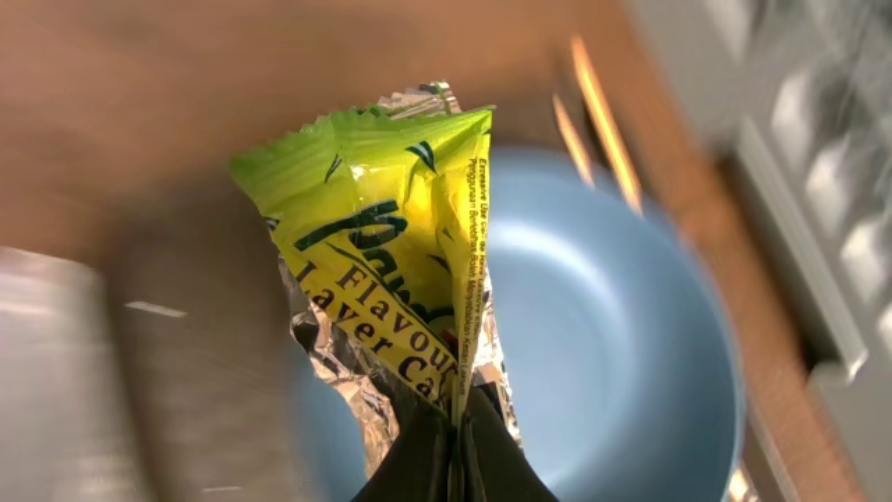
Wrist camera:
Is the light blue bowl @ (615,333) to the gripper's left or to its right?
right
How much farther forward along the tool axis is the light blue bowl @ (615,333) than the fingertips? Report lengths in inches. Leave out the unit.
5.5
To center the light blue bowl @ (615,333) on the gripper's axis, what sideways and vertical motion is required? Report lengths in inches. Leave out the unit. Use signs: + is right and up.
(3.7, -3.2)
